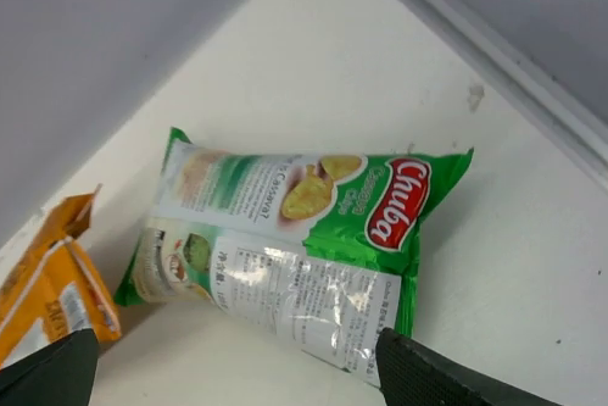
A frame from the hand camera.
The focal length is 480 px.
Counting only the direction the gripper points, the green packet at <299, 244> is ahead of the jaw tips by 14 centimeters.
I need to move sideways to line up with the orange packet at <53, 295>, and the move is 15 centimeters left.
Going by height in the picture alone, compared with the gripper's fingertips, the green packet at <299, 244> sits higher.
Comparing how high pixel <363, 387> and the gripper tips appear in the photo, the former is lower.
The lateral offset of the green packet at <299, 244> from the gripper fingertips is 4 centimeters right.
